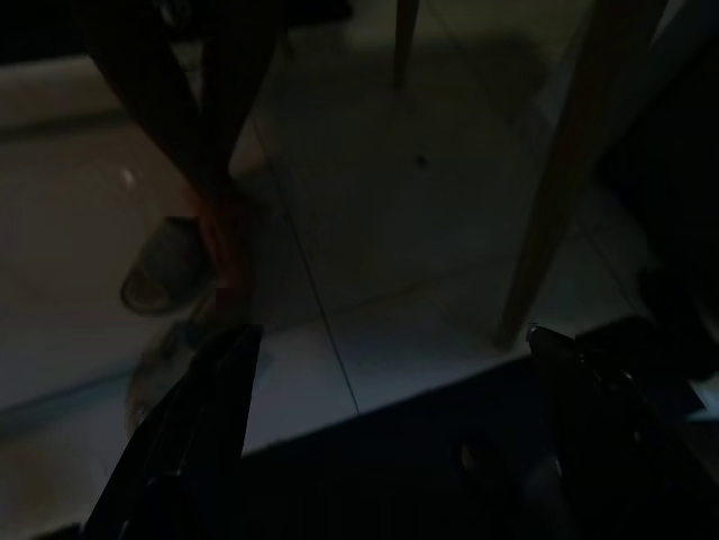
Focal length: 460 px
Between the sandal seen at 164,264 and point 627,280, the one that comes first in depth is the sandal seen at 164,264.
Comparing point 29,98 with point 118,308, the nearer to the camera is point 118,308.
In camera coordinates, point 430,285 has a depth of 74.5cm.
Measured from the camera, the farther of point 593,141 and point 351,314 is point 351,314.
